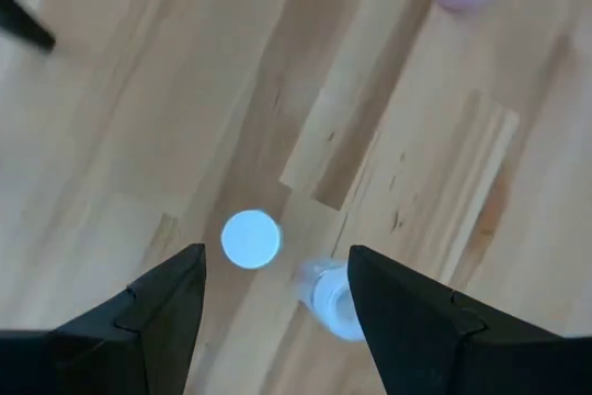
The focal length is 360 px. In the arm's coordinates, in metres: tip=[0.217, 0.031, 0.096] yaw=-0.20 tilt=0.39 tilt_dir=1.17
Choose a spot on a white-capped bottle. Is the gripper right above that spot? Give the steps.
White-capped bottle: pixel (251, 238)
Spot straight below the gripper: (264, 246)
Offset right in the picture ≈ -0.006 m
Offset up in the picture ≈ 0.004 m
Picture right, in the arm's axes = (cos(yaw), sin(yaw)) = (cos(-0.20), sin(-0.20)) = (0.980, -0.199)
Picture up, in the arm's axes = (-sin(yaw), cos(yaw)) = (0.199, 0.980)
Move = offset right × picture right + offset up × picture up = -0.006 × (0.980, -0.199) + 0.004 × (0.199, 0.980) = (-0.005, 0.005) m
Target = tip + move = (0.217, 0.031) + (-0.005, 0.005) = (0.212, 0.036) m
Distance to move = √((-0.005)² + 0.005²) = 0.007 m
Lined up (within 0.02 m)? 0.007 < 0.02, so yes
